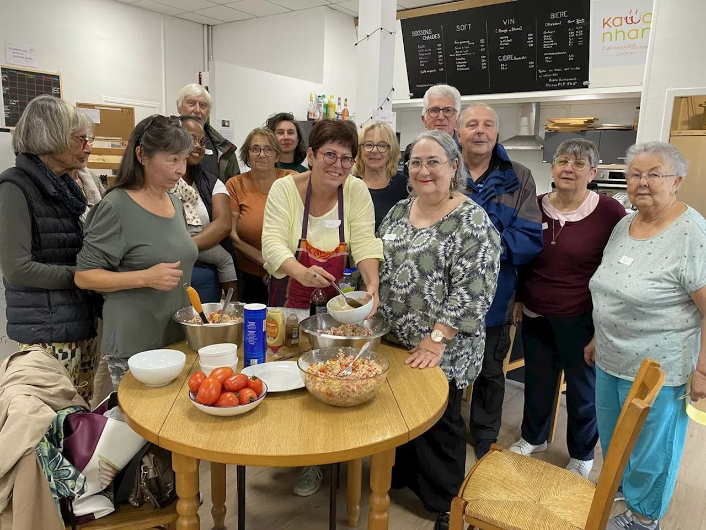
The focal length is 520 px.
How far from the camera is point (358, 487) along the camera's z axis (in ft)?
7.05

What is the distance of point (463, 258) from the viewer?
5.88 feet

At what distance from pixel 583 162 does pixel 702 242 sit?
66 cm

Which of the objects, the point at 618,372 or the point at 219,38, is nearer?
the point at 618,372

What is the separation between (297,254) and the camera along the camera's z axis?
2.00 meters

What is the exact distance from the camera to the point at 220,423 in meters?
1.33

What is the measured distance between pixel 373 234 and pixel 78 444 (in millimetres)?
1218

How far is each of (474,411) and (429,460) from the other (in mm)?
664

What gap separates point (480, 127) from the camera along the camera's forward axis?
2.28 m

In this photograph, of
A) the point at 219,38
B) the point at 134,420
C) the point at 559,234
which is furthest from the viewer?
the point at 219,38

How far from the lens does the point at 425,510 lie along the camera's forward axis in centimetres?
227

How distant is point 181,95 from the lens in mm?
2969

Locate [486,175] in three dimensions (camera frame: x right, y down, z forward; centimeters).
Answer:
(61, -41, 237)

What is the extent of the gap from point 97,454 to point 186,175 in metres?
1.53

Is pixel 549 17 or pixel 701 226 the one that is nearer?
pixel 701 226

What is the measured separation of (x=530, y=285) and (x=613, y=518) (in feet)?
3.39

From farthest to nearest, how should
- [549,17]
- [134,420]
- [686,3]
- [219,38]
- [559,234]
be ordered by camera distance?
[219,38], [549,17], [686,3], [559,234], [134,420]

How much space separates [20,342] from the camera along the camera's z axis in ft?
6.19

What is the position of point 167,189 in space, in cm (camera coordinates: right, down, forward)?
(-66, -27, 184)

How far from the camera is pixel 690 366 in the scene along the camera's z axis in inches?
76.2

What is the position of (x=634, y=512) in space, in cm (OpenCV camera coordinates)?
(113, 99, 207)

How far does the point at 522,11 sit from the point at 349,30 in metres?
2.21

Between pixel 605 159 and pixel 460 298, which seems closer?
pixel 460 298
